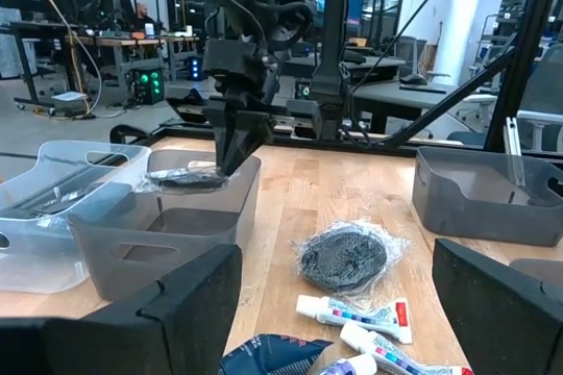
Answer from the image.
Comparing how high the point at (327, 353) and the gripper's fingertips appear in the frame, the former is lower.
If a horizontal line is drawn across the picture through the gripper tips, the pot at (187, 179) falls above it.
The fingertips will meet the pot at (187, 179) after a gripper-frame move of 13.7 centimetres to the left, 5.6 centimetres down and 24.5 centimetres forward.
